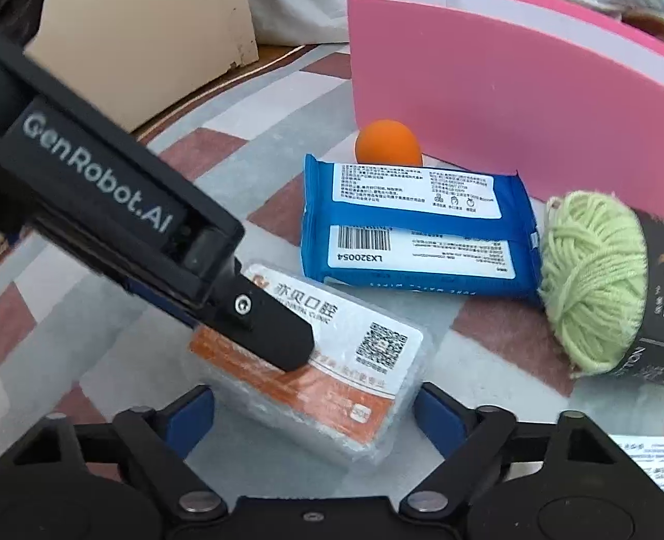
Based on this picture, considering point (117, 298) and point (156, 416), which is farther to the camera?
point (117, 298)

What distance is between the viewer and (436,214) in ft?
0.624

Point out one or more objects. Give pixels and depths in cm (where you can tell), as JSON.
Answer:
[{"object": "open pink box", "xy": [522, 94], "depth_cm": 18.6}, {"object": "blue wipes pack", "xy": [419, 225], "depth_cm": 18.6}, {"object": "small white packet", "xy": [647, 461]}, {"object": "orange ball", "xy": [389, 142], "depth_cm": 21.5}, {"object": "beige box", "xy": [149, 11], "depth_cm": 27.7}, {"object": "green yarn ball", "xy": [615, 285], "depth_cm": 11.7}]

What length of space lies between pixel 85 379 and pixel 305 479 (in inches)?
5.08

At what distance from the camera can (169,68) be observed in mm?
330

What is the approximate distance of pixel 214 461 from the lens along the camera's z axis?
0.141 metres

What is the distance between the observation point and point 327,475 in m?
0.138

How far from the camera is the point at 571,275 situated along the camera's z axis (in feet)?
0.425

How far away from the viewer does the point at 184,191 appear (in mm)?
63

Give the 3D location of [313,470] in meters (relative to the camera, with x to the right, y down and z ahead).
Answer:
(-0.007, 0.080, 0.139)

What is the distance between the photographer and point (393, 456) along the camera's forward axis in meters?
0.141

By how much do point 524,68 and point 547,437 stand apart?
18.9 centimetres

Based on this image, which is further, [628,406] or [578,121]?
[578,121]

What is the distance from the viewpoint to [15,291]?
21.3 cm

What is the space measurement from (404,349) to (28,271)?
0.269 metres

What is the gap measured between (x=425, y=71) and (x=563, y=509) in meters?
0.233

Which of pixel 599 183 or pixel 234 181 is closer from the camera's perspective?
pixel 599 183

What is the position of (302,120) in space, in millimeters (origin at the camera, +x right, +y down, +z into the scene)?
(-23, -124, 303)
